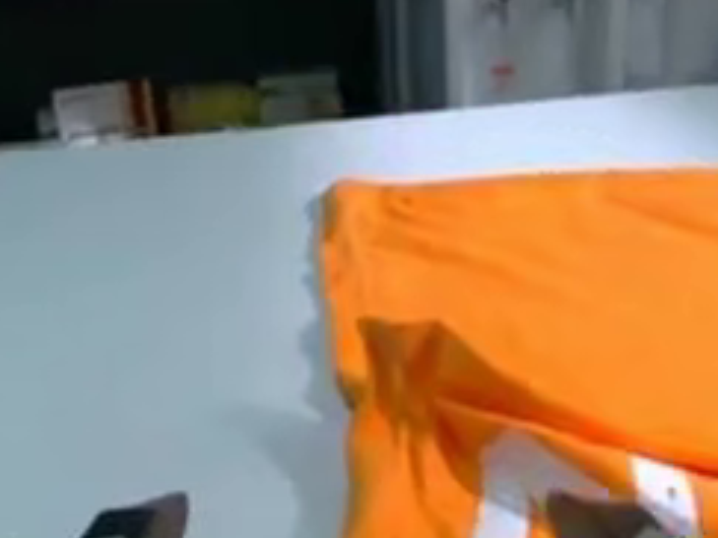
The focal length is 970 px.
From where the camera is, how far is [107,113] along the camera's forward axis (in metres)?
1.776

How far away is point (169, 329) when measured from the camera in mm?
386

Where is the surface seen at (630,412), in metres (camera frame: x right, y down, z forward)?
(0.086, 0.046, 0.310)

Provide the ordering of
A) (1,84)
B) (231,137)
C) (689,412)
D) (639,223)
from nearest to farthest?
(689,412)
(639,223)
(231,137)
(1,84)

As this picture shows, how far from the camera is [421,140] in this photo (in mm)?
582

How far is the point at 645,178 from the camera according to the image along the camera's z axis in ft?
1.608

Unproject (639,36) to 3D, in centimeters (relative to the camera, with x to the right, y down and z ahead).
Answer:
(52.1, -43.1, 182.7)

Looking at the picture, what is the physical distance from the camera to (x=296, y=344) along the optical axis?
0.369 m

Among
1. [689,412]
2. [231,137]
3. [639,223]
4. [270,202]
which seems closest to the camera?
[689,412]

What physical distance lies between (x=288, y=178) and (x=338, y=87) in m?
1.331

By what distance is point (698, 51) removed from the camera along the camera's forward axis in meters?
1.993

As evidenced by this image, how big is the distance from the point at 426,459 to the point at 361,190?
226 mm

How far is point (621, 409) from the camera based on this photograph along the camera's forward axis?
31.2 centimetres

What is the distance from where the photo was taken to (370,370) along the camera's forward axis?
1.071 ft

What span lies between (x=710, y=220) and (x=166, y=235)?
25.7cm

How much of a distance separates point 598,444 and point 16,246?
1.015ft

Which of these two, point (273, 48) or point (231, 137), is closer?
point (231, 137)

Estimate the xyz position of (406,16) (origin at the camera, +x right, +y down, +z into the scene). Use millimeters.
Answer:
(79, -430, 1668)

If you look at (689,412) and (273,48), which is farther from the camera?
(273,48)

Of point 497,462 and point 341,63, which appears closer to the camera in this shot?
point 497,462

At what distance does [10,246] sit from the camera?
47.5 cm

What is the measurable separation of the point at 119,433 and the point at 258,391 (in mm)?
50

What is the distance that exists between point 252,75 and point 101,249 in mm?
1429
